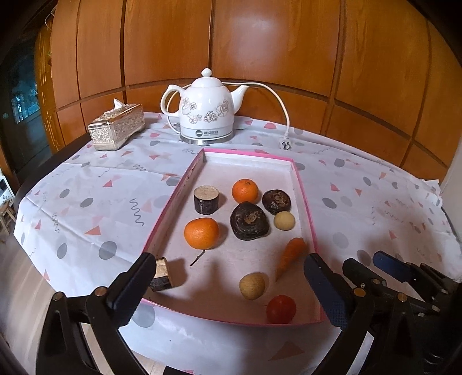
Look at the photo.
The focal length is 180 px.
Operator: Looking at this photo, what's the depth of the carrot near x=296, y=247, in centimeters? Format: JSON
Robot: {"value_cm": 19}
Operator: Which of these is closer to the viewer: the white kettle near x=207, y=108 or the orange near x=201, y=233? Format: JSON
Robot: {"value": "orange"}
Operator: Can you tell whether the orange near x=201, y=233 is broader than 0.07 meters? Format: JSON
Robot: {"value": false}
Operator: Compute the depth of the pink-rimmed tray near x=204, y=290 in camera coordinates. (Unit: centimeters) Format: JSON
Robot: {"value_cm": 17}
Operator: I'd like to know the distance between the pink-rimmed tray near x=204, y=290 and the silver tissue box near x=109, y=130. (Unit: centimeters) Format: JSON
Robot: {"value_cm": 47}
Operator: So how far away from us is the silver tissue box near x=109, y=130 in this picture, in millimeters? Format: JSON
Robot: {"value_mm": 378}
